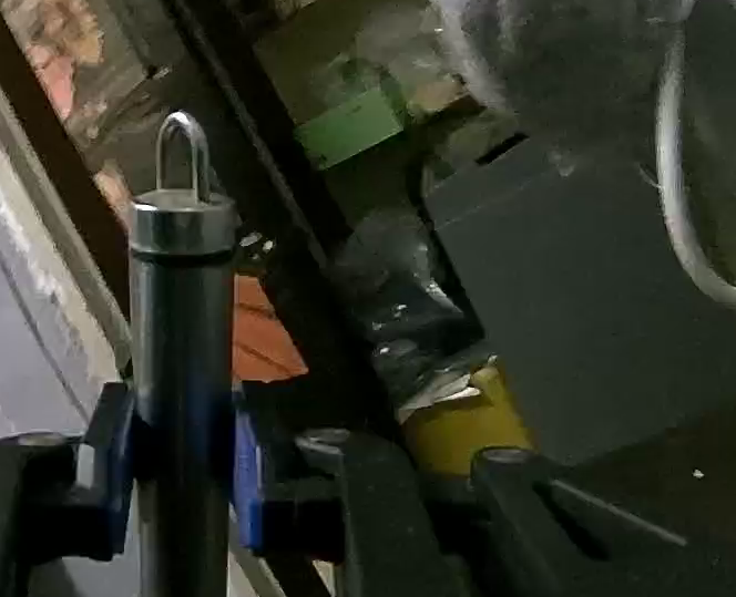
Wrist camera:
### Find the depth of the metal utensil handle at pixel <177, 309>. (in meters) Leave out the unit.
0.12

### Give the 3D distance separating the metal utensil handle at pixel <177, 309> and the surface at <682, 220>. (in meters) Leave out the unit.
0.60

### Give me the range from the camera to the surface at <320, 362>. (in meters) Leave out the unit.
1.82

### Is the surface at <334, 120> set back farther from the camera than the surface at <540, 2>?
Yes

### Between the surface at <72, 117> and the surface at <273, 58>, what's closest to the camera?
surface at <72, 117>

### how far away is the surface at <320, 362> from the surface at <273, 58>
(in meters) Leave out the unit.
0.85

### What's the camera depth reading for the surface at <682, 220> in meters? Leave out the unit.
0.64

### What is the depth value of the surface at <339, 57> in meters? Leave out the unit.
2.10

